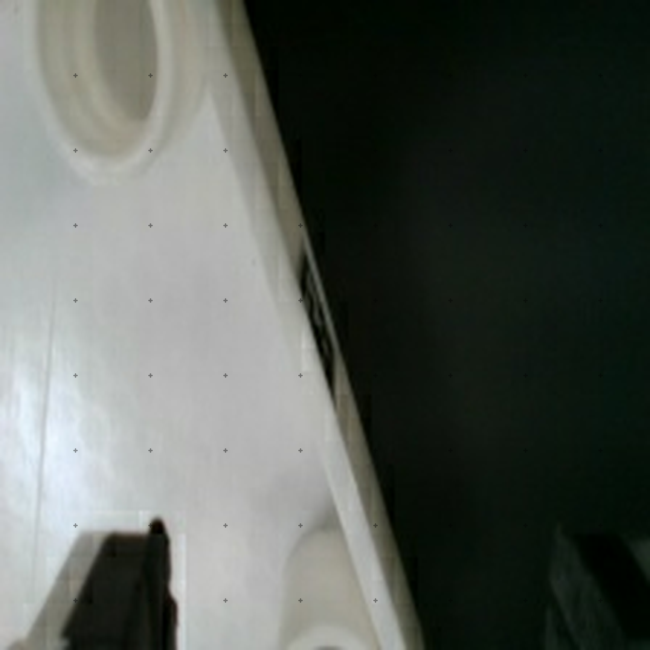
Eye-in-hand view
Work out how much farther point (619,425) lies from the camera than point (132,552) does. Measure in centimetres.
About 7.3 cm.
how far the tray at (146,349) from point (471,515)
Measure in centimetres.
About 11.1 cm.
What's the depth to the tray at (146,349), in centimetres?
About 14.1 cm.
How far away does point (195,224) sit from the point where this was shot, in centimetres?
About 13.3 cm.
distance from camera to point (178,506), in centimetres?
About 15.3 cm.
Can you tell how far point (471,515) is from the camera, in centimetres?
About 15.7 cm.
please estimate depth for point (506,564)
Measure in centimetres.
About 16.1 cm.
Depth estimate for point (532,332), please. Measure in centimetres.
About 14.3 cm.
